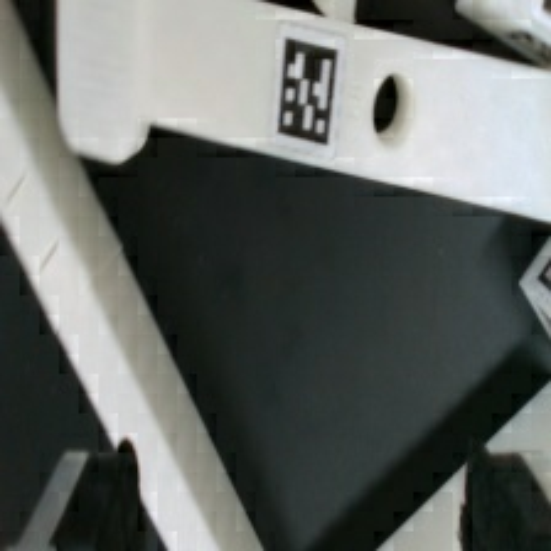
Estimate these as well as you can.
Prompt: Work out how far pixel 338,126 is from the camera's viewpoint. Reply in plain English.
Response: Close to 14.7 centimetres.

Prompt: How far from the camera would you say pixel 148,500 is? Reply in plain English.
Response: I'd say 17.9 centimetres.

Prompt: What's the spatial distance between pixel 338,126 and pixel 242,466? Reply in plain English.
Response: The distance is about 11.7 centimetres.

Prompt: Order pixel 153,448 and pixel 242,466 by distance to the camera: which is closest? Reply in plain English.
Response: Pixel 153,448, I think.

Prompt: Depth estimate for pixel 392,343, please. Reply in plain English.
Response: Maybe 19.2 centimetres.

Prompt: What distance separates pixel 323,185 from the camera? Reply in plain English.
Response: Looks like 18.2 centimetres.

Prompt: Estimate the distance between the camera and pixel 269,522. Reply in plain English.
Response: Around 21.4 centimetres.

